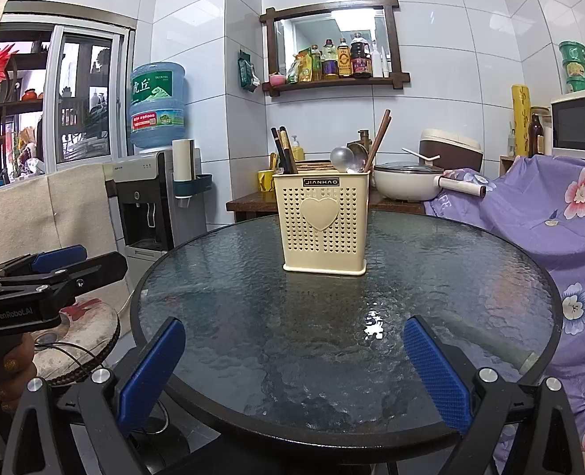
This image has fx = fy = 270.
[request] Estimate, in the real 3D scene, the distance from pixel (251, 113) to pixel (309, 187).
[reply] 108.5 centimeters.
[request] For this image, determine the depth of pixel (309, 187).
[reply] 39.6 centimeters.
[request] how far away is pixel (129, 101) from the camera in this shot
[reply] 107.9 centimeters.
